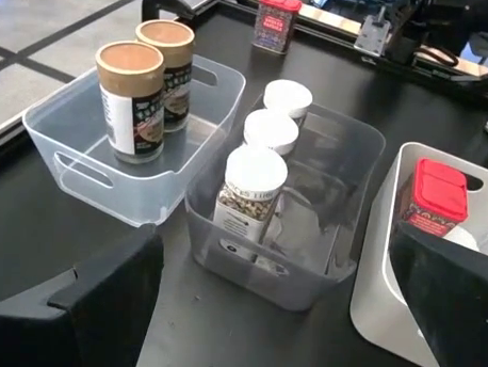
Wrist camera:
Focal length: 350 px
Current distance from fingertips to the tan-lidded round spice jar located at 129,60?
0.270m
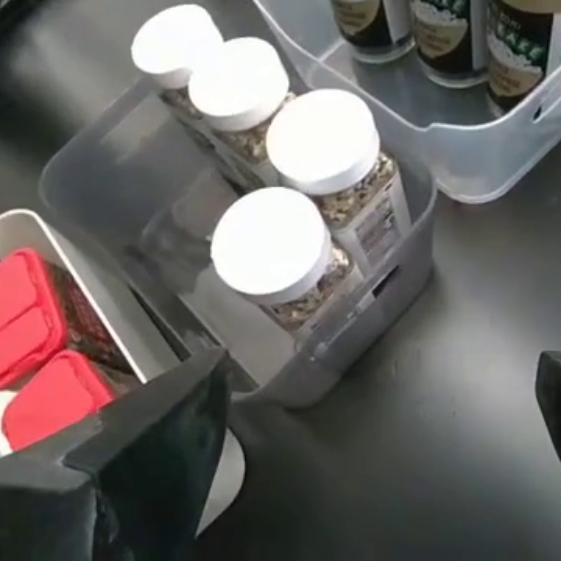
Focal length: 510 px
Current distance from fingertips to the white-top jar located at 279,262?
0.094m
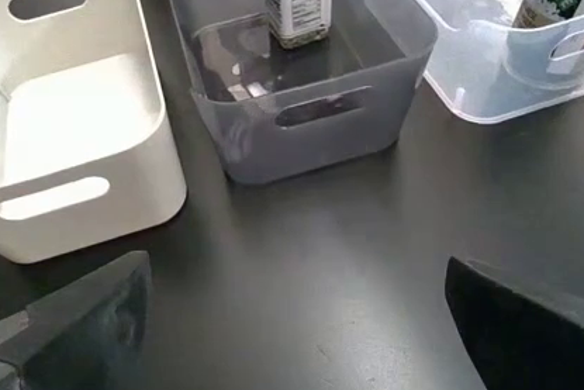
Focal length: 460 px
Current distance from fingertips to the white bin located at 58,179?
0.160m
